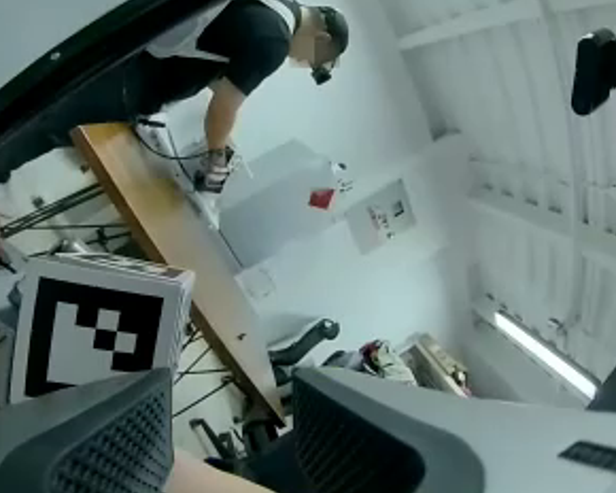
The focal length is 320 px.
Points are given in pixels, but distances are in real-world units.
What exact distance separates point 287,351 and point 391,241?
1.33m

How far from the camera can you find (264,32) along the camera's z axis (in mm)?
731

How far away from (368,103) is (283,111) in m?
0.73

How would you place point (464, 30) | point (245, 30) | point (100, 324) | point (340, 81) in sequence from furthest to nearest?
point (340, 81), point (464, 30), point (245, 30), point (100, 324)

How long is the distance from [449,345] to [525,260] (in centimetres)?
158.6

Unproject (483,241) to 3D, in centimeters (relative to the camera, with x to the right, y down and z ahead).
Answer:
(187.1, -2.3, 337.3)

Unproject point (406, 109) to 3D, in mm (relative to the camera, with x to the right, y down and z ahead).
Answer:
(892, -1157, 2652)

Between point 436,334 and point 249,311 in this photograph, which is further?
point 436,334

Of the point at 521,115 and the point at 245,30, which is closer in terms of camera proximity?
the point at 245,30

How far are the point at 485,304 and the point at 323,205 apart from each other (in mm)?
2819

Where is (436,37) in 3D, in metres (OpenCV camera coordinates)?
(1.017, -1.491, 2.073)

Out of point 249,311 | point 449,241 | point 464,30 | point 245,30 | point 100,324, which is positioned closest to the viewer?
point 100,324

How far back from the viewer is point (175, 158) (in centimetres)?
124.6

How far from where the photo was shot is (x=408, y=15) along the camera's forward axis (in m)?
2.34

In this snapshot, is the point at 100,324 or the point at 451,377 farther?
the point at 451,377

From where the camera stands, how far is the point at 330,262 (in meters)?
2.76

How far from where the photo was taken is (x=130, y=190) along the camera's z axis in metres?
0.64

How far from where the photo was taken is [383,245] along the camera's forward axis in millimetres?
2879

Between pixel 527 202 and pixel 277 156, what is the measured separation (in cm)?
206.1

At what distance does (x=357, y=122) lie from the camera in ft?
8.30

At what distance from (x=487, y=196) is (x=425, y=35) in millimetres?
1477

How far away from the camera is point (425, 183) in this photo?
109.66 inches

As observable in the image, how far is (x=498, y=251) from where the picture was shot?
3.20m
